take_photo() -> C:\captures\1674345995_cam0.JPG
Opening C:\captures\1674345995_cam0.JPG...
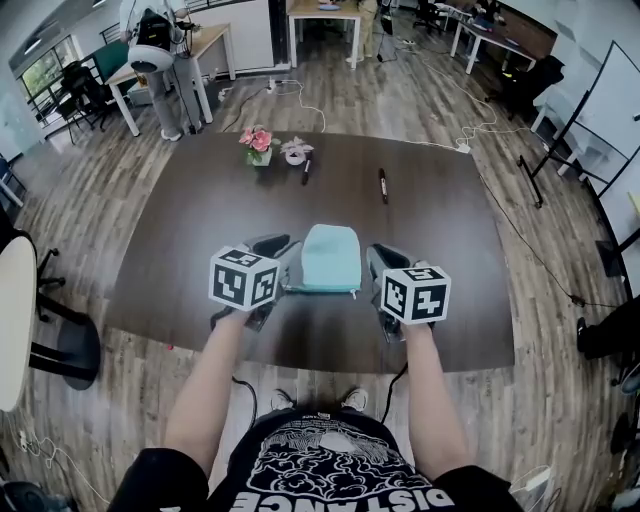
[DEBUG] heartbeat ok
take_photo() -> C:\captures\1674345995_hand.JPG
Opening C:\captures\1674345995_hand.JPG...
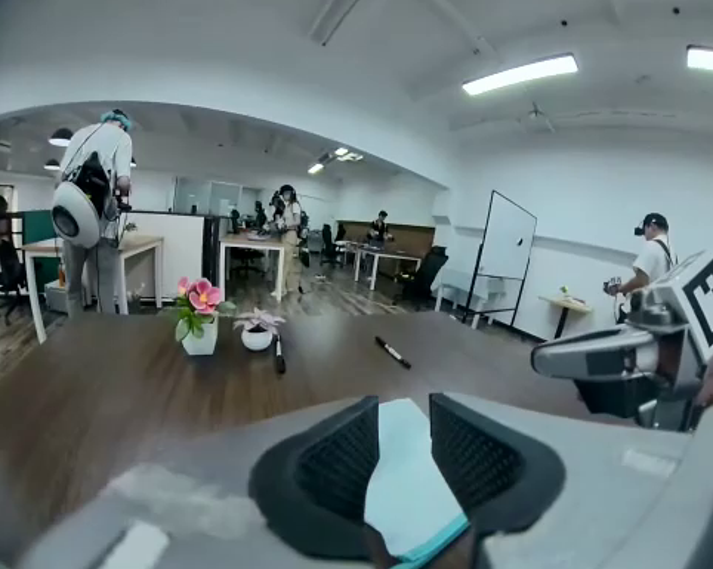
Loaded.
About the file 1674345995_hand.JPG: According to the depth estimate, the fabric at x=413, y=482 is 0.2 m from the camera.
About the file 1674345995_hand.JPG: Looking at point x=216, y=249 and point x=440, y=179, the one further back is point x=440, y=179.
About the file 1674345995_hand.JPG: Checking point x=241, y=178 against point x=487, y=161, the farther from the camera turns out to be point x=241, y=178.
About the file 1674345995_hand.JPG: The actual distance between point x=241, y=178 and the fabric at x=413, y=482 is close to 5.9 m.
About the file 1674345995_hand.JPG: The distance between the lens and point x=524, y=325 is 2.5 m.
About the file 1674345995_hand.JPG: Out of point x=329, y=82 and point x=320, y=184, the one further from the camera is point x=320, y=184.
